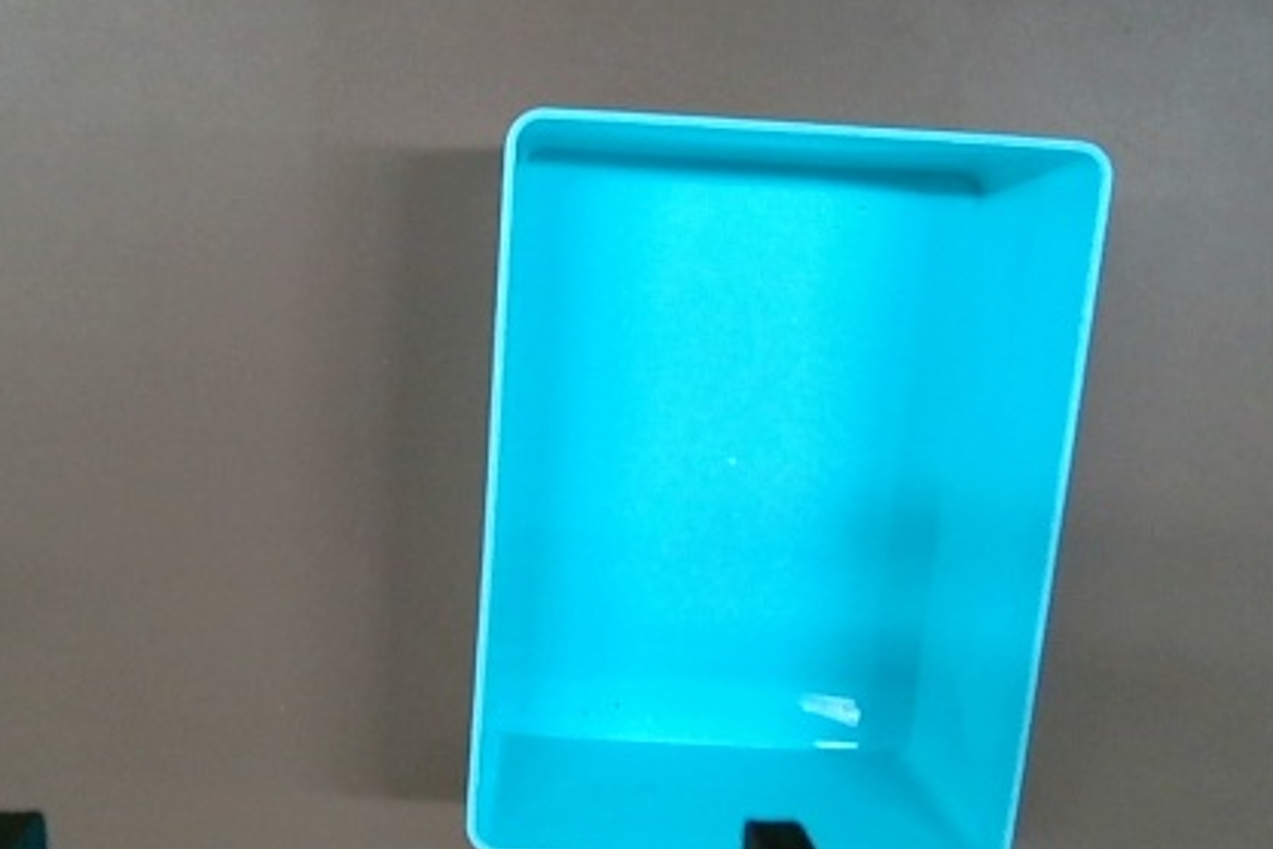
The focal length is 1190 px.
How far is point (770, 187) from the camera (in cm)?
56.6
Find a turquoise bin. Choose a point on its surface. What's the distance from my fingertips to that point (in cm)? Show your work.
Where the fingertips would meet: at (405, 847), depth ≈ 16.4 cm
Turquoise bin: at (792, 343), depth ≈ 57.9 cm
Ahead = object depth - fingertip depth = 57.9 - 16.4 = 41.5 cm
Right of the fingertips ≈ 16.2 cm
Down from the fingertips ≈ -9.6 cm
Distance = √(ahead² + right² + down²) = √(41.5² + 16.2² + (-9.6)²) = 45.6 cm
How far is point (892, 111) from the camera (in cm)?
56.0
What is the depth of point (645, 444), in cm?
58.8
